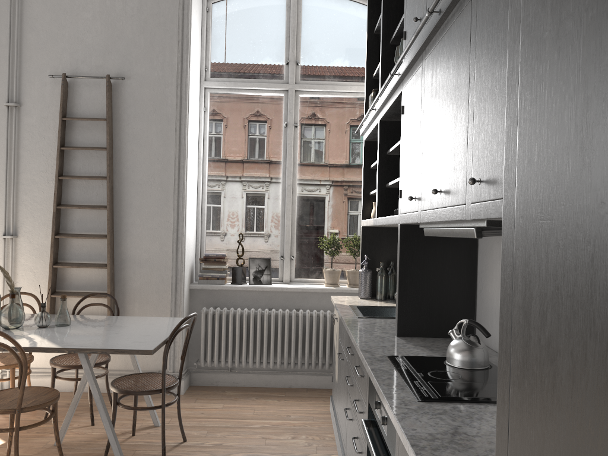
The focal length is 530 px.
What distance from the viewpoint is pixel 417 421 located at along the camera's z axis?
150cm

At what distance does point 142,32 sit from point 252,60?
1.06 m

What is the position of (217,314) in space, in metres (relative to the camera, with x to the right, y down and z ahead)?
(-0.78, 0.75, 4.77)

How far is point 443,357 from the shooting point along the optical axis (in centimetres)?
226

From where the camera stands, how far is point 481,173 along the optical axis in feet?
4.99

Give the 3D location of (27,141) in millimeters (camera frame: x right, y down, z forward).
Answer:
(-2440, -808, 4649)

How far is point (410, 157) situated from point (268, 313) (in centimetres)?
268

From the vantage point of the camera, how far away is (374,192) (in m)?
4.03

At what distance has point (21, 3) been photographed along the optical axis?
4.64m

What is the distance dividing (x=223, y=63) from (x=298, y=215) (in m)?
1.67

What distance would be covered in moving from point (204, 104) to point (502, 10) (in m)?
4.10

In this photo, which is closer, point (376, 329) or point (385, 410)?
point (385, 410)

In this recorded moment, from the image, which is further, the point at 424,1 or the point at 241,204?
the point at 241,204

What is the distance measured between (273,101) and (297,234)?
1326 millimetres

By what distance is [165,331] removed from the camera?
353 cm

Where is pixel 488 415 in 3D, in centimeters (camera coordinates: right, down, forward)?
(55, 54, 157)

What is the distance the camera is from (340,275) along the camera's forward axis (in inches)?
205

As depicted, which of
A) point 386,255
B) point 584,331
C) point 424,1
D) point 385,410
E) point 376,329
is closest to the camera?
point 584,331

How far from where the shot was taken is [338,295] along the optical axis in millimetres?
4966

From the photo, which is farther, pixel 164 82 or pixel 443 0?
pixel 164 82

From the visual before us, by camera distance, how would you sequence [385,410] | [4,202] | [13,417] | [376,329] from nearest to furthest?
1. [385,410]
2. [376,329]
3. [13,417]
4. [4,202]

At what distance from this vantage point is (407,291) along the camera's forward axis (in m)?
2.71

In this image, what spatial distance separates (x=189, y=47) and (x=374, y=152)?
1901 mm
